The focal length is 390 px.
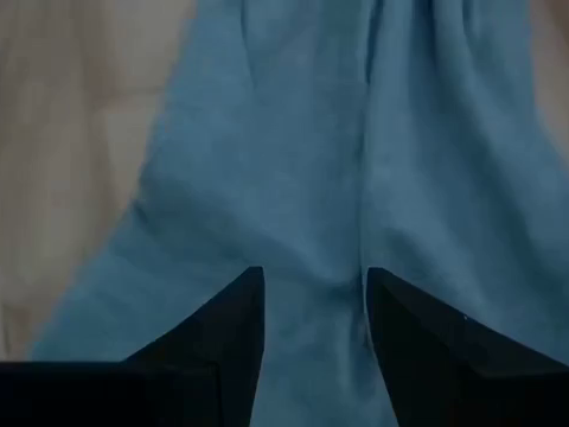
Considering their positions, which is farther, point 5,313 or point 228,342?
point 5,313

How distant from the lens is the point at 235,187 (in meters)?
0.161

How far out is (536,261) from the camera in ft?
0.550

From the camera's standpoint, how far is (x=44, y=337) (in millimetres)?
147

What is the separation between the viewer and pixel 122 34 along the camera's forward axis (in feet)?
0.616

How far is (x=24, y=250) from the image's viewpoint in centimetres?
15.6

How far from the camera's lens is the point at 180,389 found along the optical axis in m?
0.041

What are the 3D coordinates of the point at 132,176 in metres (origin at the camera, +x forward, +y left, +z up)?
(0.168, 0.067, 0.016)

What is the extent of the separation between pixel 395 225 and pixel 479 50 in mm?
109

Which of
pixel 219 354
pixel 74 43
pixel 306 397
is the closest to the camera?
pixel 219 354

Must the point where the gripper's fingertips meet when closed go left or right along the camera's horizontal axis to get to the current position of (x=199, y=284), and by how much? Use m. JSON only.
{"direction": "left", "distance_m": 0.044}

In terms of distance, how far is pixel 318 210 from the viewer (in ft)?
0.550

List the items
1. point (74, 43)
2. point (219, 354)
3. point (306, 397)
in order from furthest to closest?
1. point (74, 43)
2. point (306, 397)
3. point (219, 354)

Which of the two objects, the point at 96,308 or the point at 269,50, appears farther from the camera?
the point at 269,50

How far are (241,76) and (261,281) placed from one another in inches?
4.73

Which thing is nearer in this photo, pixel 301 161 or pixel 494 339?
pixel 494 339

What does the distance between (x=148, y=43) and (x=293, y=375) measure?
0.547ft

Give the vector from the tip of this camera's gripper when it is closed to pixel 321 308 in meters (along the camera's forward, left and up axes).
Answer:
(0.046, -0.005, -0.019)

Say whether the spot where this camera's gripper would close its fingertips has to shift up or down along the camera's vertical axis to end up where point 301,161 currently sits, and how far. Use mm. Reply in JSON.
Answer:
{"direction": "up", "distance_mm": 42}

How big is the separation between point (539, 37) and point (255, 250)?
19.4cm

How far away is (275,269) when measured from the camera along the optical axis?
15.6cm

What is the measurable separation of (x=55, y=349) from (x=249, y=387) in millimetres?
105

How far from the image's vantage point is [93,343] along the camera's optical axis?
0.147 m

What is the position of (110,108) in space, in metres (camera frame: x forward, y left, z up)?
(0.177, 0.080, 0.048)

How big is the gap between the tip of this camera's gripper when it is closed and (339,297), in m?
0.052

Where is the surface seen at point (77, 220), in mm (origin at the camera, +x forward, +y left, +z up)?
(161, 87, -3)

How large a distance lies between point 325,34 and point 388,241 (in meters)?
0.108
